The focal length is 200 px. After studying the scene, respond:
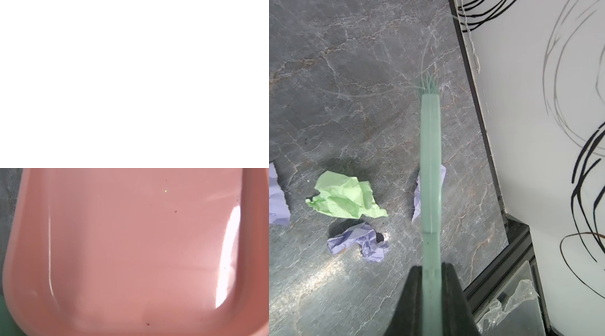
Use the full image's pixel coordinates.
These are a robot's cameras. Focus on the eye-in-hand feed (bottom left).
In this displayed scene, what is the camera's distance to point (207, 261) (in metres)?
0.125

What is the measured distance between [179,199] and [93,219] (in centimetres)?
5.8

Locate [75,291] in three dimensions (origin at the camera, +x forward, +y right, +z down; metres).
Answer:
(0.128, -0.037, 0.024)

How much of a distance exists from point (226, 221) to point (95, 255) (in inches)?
3.45

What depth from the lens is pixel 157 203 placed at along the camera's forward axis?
0.443 feet

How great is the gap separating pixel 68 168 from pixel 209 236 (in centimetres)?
10.4

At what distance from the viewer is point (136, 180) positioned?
0.457 feet

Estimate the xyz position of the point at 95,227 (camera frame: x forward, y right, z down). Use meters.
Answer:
(0.135, -0.025, -0.014)

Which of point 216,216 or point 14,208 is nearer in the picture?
point 216,216

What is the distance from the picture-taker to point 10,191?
0.562 feet

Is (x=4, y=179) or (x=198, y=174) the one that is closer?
(x=198, y=174)

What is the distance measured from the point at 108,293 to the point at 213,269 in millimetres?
69

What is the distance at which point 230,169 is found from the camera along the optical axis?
0.135 m

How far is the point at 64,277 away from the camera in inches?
5.10

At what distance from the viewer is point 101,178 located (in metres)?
0.141

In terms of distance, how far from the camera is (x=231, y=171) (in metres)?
0.134
